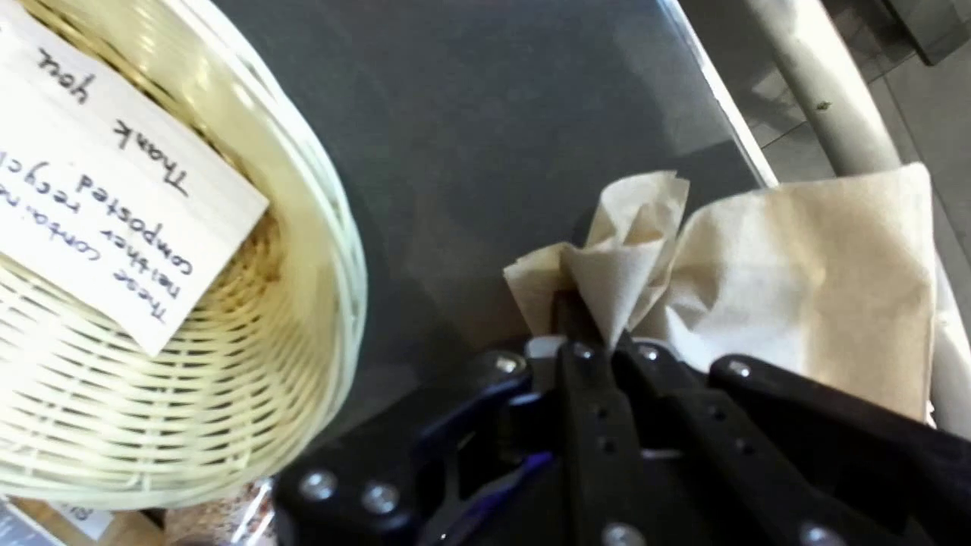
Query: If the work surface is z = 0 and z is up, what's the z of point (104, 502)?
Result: Its height is 6.1 centimeters.
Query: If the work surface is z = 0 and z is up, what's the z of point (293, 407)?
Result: Its height is 4.1 centimeters.
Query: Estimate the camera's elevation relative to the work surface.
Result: The camera is at 17.9 centimeters.
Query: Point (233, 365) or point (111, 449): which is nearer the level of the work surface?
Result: Point (233, 365) is lower.
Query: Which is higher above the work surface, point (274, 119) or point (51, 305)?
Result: Point (274, 119) is higher.
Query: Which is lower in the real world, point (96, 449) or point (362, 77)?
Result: It's point (362, 77).
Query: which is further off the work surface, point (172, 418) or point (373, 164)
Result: It's point (172, 418).
